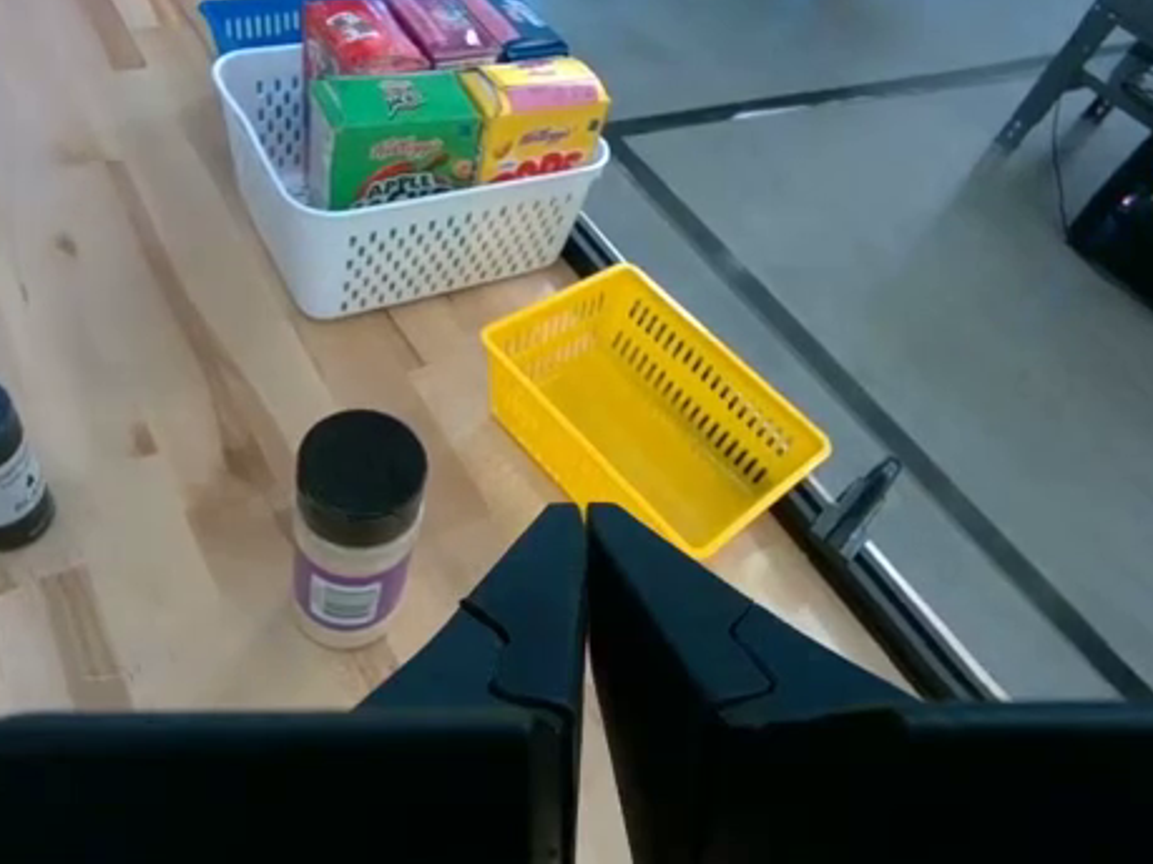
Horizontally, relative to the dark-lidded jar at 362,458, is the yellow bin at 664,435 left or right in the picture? right
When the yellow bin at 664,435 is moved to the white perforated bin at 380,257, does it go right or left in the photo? left
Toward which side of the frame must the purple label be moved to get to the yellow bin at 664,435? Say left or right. right
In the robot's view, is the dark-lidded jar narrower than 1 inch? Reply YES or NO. NO
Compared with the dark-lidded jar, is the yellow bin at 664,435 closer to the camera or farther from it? farther
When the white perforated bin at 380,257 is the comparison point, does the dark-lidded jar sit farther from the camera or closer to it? closer
